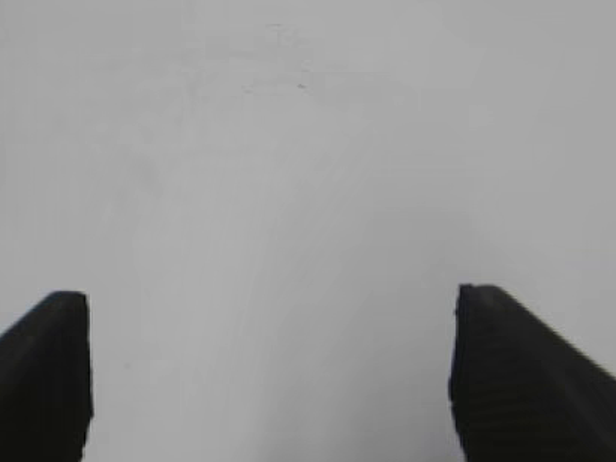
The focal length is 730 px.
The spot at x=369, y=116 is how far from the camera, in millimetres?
About 453 mm from the camera.
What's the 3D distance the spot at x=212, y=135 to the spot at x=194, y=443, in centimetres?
Close to 18.6 cm.
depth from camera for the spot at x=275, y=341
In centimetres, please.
37.2 cm from the camera.
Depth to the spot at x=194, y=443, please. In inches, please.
About 13.6 in from the camera.
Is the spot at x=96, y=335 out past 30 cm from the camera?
Yep.
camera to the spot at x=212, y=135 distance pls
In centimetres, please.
44.6 cm.
